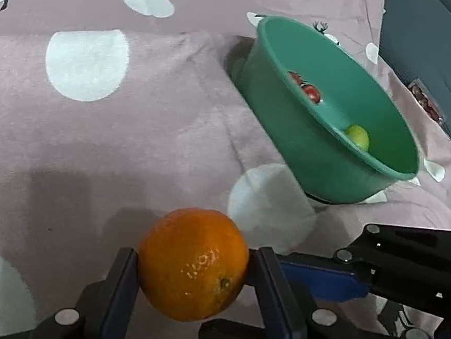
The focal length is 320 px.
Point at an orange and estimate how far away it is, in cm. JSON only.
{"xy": [194, 255], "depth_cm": 10.4}
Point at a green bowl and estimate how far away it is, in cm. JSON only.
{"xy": [329, 166], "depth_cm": 22.4}
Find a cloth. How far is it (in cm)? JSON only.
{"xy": [14, 25], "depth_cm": 22.9}
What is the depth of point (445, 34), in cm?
64.5
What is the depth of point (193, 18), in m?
0.373
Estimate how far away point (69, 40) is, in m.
0.209
